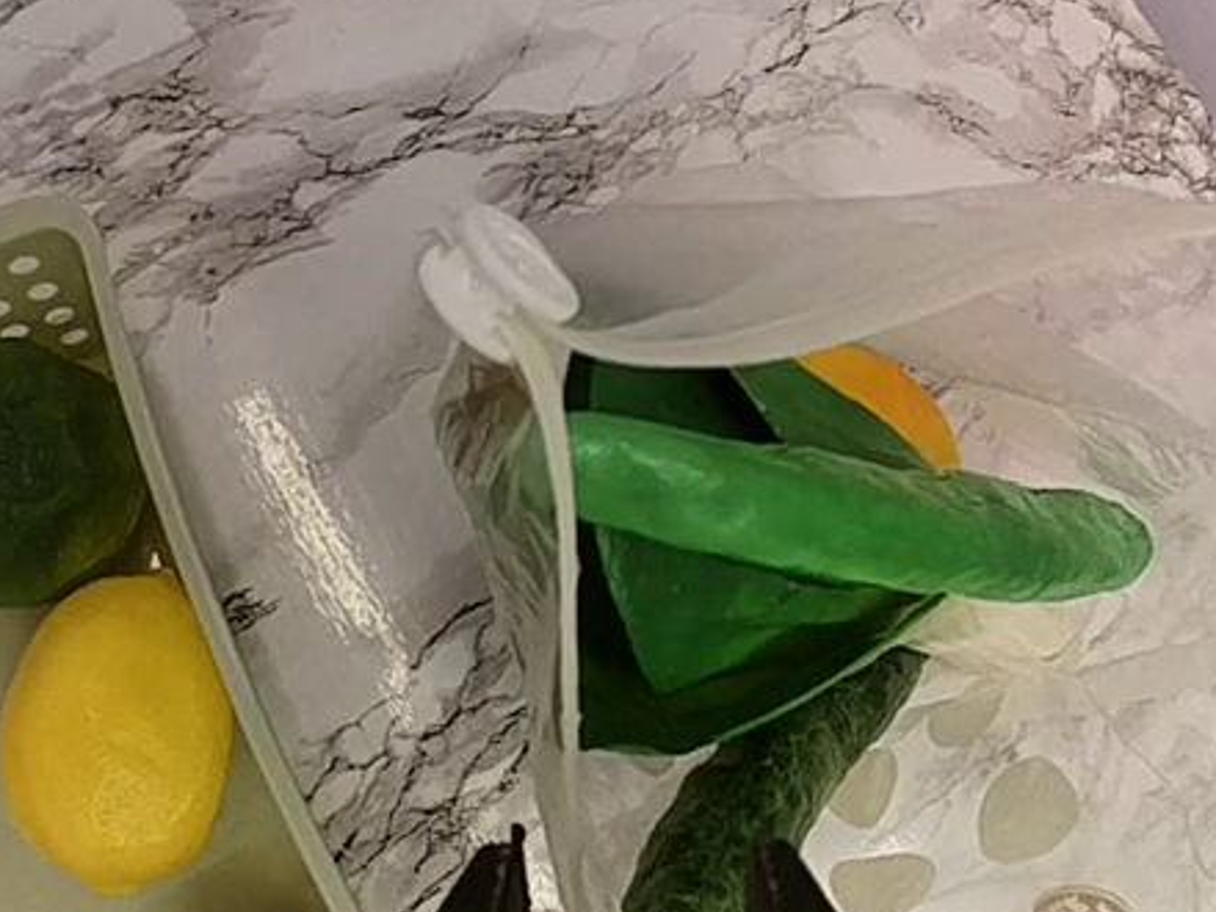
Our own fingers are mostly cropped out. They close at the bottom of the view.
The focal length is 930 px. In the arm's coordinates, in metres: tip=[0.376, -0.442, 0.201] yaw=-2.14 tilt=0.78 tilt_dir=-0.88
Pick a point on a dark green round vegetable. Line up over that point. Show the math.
Dark green round vegetable: at (12, 460)
Where the gripper would land: (459, 753)
Error right in the image ≈ -0.125 m
Error up in the image ≈ 0.069 m
Image right, in the arm's axes = (cos(yaw), sin(yaw)) = (cos(-2.14), sin(-2.14)) = (-0.539, -0.842)
Image up, in the arm's axes = (-sin(yaw), cos(yaw)) = (0.842, -0.539)
Move = error right × image right + error up × image up = -0.125 × (-0.539, -0.842) + 0.069 × (0.842, -0.539) = (0.125, 0.068) m
Target = tip + move = (0.376, -0.442) + (0.125, 0.068) = (0.501, -0.374) m
Length of the move = √(0.125² + 0.068²) = 0.142 m
Already lined up (within 0.02 m)? 0.142 ≥ 0.02, so no
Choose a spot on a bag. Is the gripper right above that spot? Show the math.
Bag: at (1184, 805)
Where the gripper would land: (459, 753)
Error right in the image ≈ 0.282 m
Error up in the image ≈ -0.046 m
Image right, in the arm's axes = (cos(yaw), sin(yaw)) = (cos(-2.14), sin(-2.14)) = (-0.539, -0.842)
Image up, in the arm's axes = (-sin(yaw), cos(yaw)) = (0.842, -0.539)
Move = error right × image right + error up × image up = 0.282 × (-0.539, -0.842) + (-0.046) × (0.842, -0.539) = (-0.191, -0.213) m
Target = tip + move = (0.376, -0.442) + (-0.191, -0.213) = (0.185, -0.655) m
Length of the move = √((-0.191)² + (-0.213)²) = 0.286 m
Lined up (within 0.02 m)? 0.286 ≥ 0.02, so no
